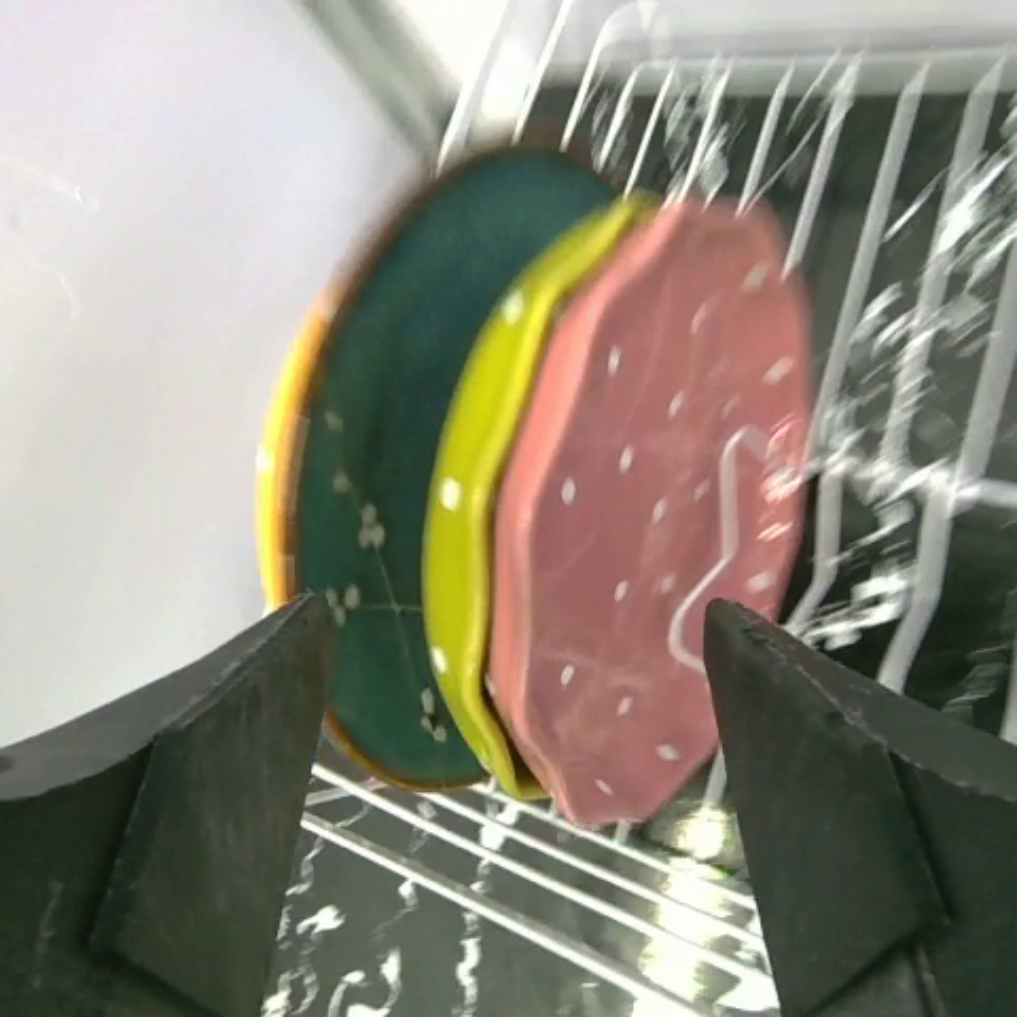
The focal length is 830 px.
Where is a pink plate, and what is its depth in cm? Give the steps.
Position in the image: (666, 418)
Edges: (625, 817), (672, 207)
Span in pixels = √((672 − 625)² + (817 − 207)²) = 612 px
Real span ≈ 18.3 cm
Depth = focal length × real span ÷ span in pixels = 830 × 18.3 ÷ 612 = 24.8 cm
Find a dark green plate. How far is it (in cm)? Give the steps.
Position in the image: (462, 238)
Edges: (357, 760), (496, 148)
Span in pixels = √((496 − 357)² + (760 − 148)²) = 628 px
Real span ≈ 17.9 cm
Depth = focal length × real span ÷ span in pixels = 830 × 17.9 ÷ 628 = 23.7 cm
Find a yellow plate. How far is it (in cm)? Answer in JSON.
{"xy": [482, 418], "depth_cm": 19.8}
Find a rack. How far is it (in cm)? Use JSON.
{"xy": [1001, 138], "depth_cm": 36.6}
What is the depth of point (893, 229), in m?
0.375
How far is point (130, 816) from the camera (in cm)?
7.3
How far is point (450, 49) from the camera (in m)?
0.480
